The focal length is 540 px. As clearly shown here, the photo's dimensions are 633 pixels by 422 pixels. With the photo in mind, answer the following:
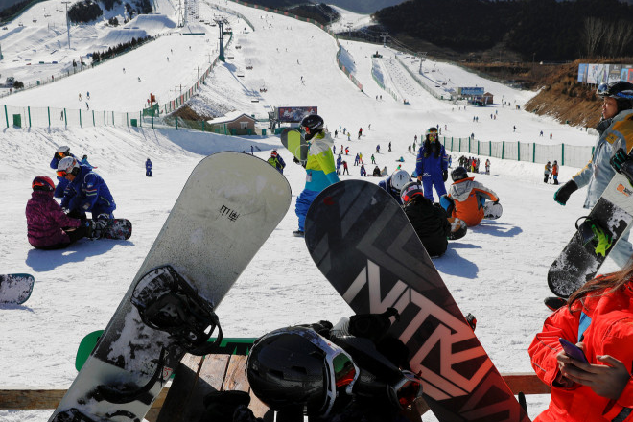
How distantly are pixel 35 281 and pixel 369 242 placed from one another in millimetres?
4457

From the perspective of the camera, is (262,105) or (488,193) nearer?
(488,193)

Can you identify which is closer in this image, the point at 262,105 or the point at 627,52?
the point at 262,105

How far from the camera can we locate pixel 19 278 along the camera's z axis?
208 inches

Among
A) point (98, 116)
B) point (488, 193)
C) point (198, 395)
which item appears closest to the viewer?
point (198, 395)

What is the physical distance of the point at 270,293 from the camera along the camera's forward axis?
548 cm

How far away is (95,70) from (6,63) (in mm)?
16198

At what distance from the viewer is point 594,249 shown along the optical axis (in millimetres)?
4935

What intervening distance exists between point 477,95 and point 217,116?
2908cm

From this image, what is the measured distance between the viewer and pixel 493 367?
253 centimetres

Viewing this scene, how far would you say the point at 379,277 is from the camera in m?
2.89

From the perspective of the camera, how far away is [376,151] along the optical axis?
103 ft

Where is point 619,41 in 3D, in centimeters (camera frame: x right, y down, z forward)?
(4269, -2372, 7833)

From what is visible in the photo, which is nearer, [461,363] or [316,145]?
[461,363]

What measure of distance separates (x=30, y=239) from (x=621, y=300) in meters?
6.97

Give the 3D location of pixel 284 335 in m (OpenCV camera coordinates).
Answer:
(-0.13, 0.49, 2.12)

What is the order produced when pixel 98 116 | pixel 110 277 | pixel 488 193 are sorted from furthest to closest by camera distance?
1. pixel 98 116
2. pixel 488 193
3. pixel 110 277

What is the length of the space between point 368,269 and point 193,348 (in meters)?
1.02

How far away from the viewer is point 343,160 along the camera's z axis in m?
26.2

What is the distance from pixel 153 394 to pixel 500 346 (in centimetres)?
286

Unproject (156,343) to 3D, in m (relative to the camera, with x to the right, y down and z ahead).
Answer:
(-0.74, 0.62, 2.48)

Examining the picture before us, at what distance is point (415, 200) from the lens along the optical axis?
6433 millimetres

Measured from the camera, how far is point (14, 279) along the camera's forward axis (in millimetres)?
5258
